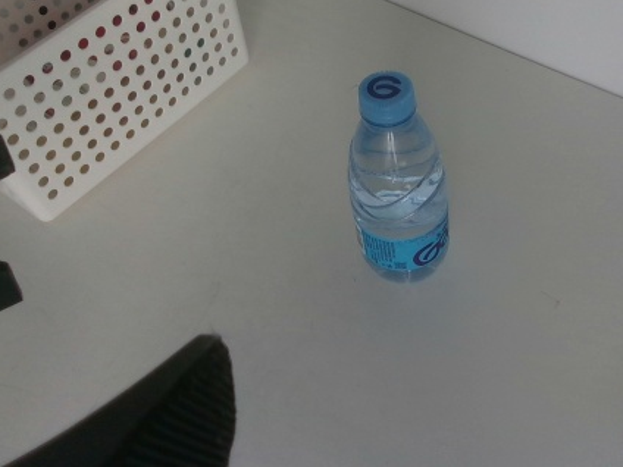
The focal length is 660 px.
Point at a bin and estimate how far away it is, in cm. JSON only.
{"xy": [93, 71], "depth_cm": 49.7}
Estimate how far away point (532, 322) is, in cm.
46.2
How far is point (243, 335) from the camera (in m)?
0.47
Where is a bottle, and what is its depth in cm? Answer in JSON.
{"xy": [401, 181], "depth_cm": 40.7}
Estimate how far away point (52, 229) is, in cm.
54.4
